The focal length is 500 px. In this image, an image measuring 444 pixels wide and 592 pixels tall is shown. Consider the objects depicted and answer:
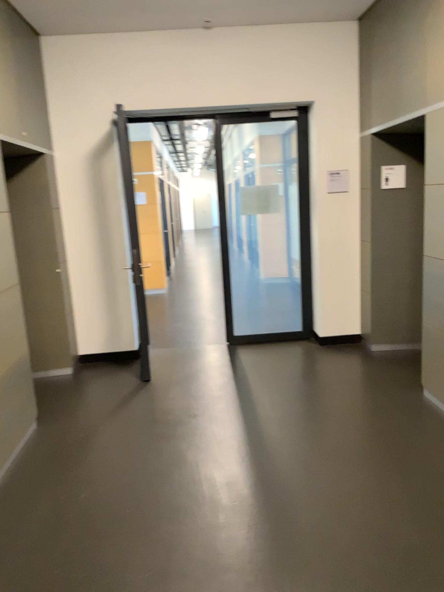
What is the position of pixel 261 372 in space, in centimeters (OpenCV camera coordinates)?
(37, 76, 452)

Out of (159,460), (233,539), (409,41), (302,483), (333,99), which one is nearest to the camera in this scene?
(233,539)

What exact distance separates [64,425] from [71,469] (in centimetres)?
66

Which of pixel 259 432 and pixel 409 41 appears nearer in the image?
pixel 259 432

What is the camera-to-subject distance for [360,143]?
186 inches

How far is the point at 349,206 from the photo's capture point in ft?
16.4

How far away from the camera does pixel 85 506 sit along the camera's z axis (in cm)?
268

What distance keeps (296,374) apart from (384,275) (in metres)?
1.30

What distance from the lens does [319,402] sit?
3.82 meters

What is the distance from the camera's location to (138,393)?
421 cm

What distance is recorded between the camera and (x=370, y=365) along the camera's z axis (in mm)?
4543

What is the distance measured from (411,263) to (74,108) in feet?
12.0

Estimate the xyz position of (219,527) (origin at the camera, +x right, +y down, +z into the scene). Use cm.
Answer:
(-1, 117, 245)

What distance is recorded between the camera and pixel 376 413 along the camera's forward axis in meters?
3.55

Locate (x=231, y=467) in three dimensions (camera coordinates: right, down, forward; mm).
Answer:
(62, 1067, 2975)

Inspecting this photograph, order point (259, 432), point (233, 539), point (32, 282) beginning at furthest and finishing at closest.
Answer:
point (32, 282), point (259, 432), point (233, 539)

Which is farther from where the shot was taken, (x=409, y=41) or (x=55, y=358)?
(x=55, y=358)

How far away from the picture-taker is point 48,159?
14.6ft

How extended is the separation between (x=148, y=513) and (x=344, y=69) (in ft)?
14.3

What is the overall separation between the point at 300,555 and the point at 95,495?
1197 millimetres

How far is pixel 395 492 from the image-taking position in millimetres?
2629

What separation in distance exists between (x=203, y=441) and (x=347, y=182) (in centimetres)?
301

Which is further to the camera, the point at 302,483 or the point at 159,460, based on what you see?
the point at 159,460
